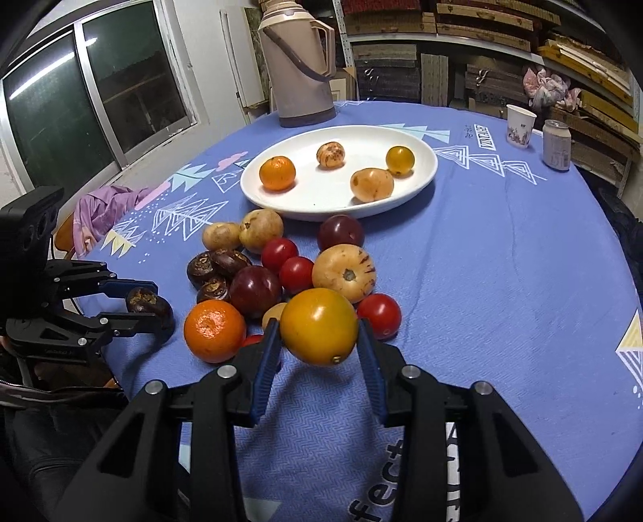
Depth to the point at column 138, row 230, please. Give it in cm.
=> 34.8 centimetres.
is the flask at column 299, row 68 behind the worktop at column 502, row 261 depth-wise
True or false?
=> True.
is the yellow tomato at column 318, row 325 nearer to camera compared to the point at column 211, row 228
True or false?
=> True.
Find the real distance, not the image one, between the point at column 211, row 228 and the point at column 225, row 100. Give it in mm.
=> 1541 millimetres.
